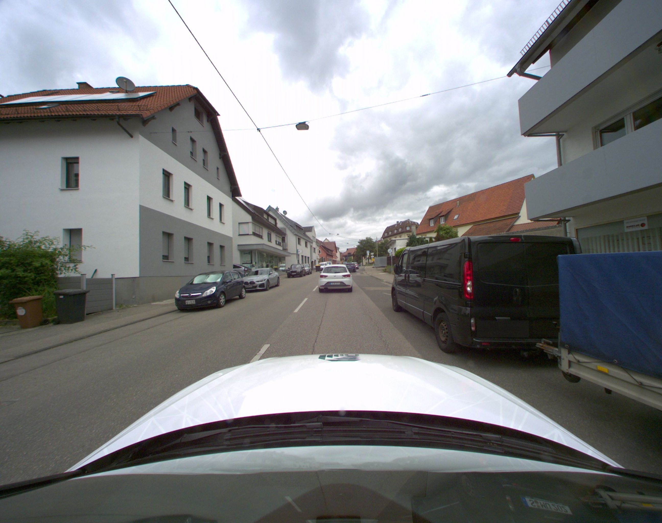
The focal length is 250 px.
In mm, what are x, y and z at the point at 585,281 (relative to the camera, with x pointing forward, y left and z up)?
(2253, -2270, -192)

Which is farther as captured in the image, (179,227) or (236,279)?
(179,227)

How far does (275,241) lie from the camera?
36.4 metres

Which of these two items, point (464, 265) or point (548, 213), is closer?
point (464, 265)

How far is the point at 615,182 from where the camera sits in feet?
17.4

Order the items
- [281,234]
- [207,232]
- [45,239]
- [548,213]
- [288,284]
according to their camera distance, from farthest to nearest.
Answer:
1. [281,234]
2. [288,284]
3. [207,232]
4. [45,239]
5. [548,213]

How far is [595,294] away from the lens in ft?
7.14

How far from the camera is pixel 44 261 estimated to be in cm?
851

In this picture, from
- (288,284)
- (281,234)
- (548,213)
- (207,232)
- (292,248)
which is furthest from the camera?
(292,248)

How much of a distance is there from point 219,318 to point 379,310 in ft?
16.1

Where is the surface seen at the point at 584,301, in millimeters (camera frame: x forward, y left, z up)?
(2274, -2284, -375)

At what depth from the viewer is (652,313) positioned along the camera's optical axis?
1.82 m

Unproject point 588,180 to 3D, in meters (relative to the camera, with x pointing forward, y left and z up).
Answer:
(5.89, -6.00, 1.86)

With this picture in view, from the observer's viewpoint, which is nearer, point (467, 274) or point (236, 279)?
point (467, 274)

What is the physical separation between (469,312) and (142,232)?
13381mm

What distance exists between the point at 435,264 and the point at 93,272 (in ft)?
46.4

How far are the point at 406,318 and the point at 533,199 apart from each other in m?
5.33

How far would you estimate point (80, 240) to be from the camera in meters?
11.4

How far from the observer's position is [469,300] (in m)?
3.65

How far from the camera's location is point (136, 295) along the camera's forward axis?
10.9 m

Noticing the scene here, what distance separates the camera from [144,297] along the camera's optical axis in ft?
36.9

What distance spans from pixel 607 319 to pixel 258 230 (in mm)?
30932

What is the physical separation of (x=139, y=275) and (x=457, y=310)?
504 inches
